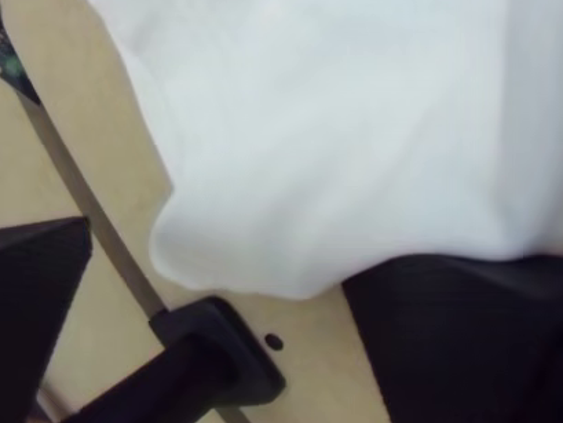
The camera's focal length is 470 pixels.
Input: How far does point <357, 33> lie from the point of view of this shot (inches)? Roughly is fine. Leave out the unit.
Output: 4
Input: As seen in the photo, which lies farther from the camera: point <62, 255> or point <46, 81>?
Output: point <46, 81>
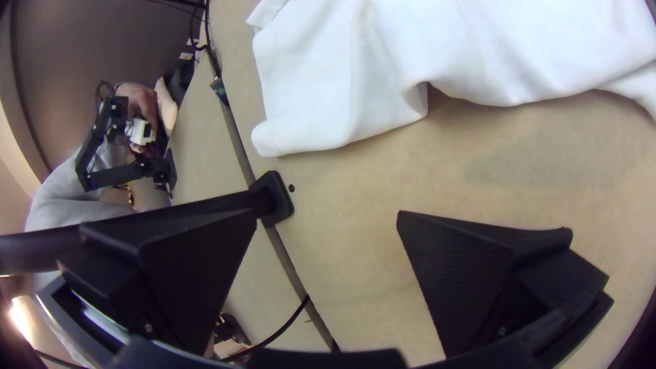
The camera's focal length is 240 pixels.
Input: How far does point <317, 165> lie from the point of view of this shot (inches)? Roughly is fine. Leave out the unit.
Output: 7
Input: As seen in the photo, which lies farther from the camera: point <348, 102> or point <234, 333>?
Output: point <234, 333>
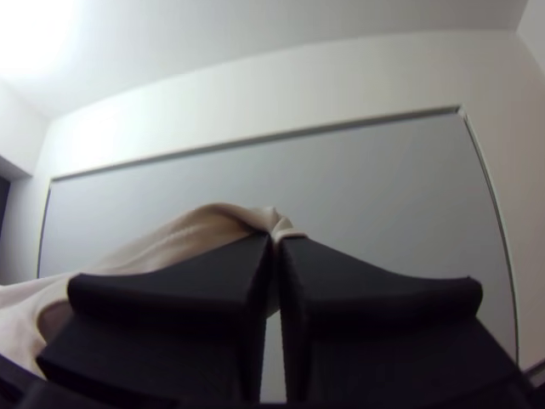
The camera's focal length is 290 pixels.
Input: How far does point <376, 158> lie from the point of view of this shot (inches)? Roughly is fine. Leave out the unit.
Output: 35
Input: As seen in the photo, which lies farther from the camera: point <90, 207> or point <105, 2>?
Output: point <90, 207>
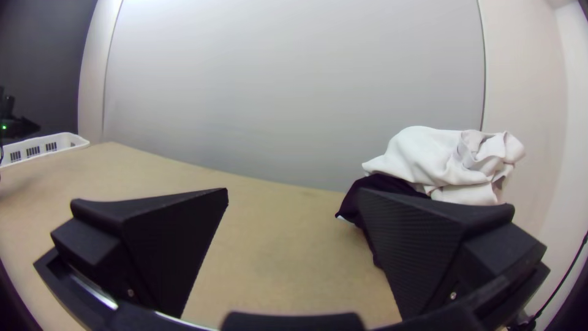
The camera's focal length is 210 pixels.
Input: How far does point <203, 298> lie from the point of view of this shot (inches)? Roughly is fine. Leave out the unit.
Output: 7
Input: As seen in the photo, which lies farther from the camera: point <351, 133> or point <390, 154>?
Output: point <351, 133>
